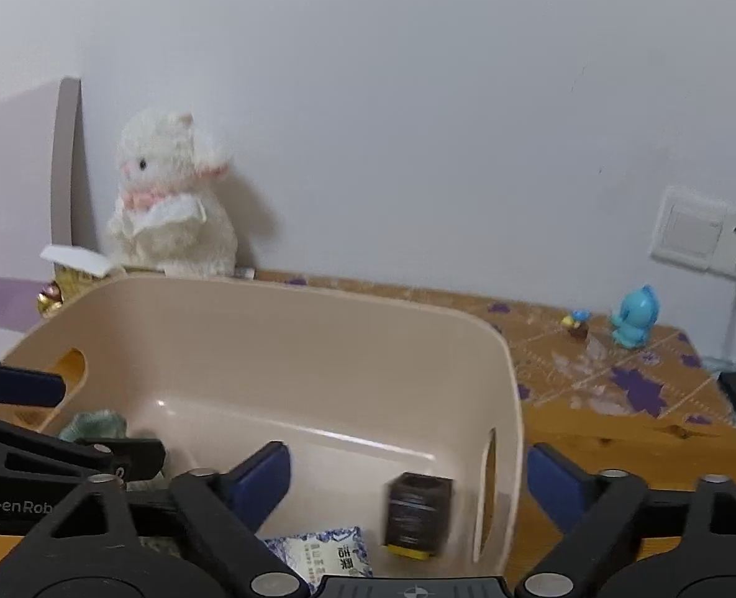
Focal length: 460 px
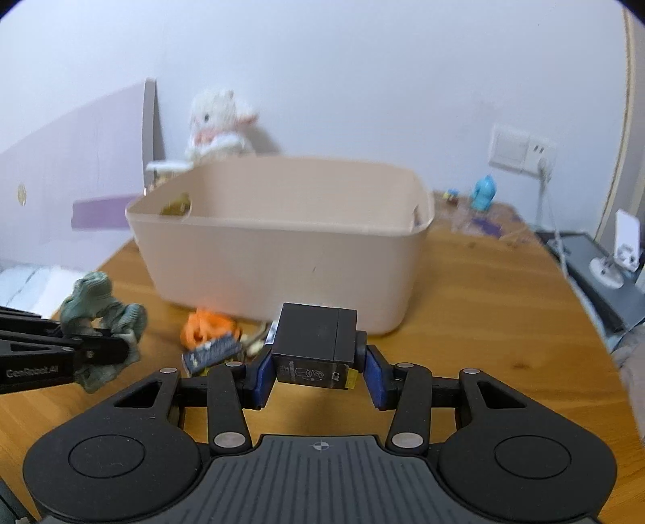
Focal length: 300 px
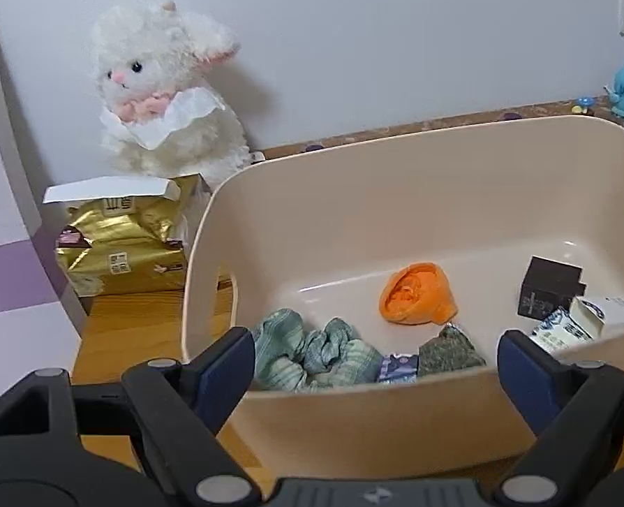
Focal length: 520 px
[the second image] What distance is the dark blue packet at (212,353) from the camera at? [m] 0.234 metres
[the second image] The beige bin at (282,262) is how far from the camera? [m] 0.228 metres
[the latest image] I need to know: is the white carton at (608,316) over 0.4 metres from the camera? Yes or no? No
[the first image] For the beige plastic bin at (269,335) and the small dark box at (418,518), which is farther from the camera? The beige plastic bin
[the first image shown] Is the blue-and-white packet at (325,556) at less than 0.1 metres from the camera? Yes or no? No
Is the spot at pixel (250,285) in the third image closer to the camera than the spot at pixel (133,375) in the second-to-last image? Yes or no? No
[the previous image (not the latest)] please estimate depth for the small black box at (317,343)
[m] 0.129 metres
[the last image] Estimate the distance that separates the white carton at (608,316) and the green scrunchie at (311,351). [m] 0.197 metres
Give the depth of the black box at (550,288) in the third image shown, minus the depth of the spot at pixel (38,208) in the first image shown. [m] -0.207 metres
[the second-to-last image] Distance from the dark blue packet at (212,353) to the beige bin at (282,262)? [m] 0.096 metres
